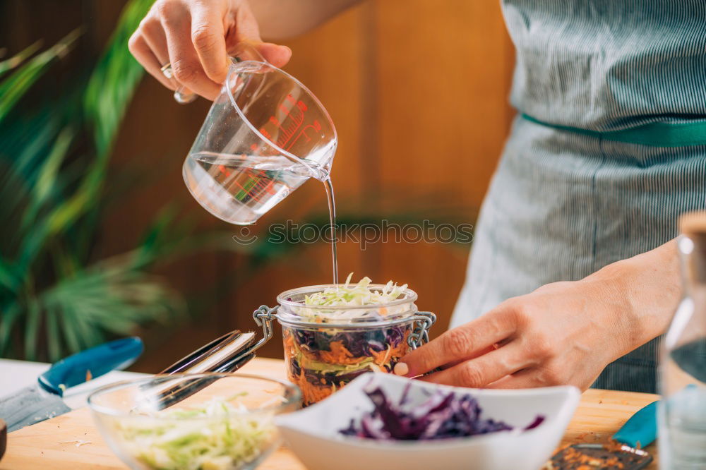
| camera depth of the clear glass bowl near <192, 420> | 63.5 cm |
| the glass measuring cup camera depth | 78.7 cm |
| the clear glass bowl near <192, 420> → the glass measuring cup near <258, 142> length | 23.1 cm |
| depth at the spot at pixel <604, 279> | 79.3 cm |
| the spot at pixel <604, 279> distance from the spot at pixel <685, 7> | 28.2 cm |
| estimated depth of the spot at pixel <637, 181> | 95.9 cm |
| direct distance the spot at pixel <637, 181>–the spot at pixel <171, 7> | 42.0 cm |
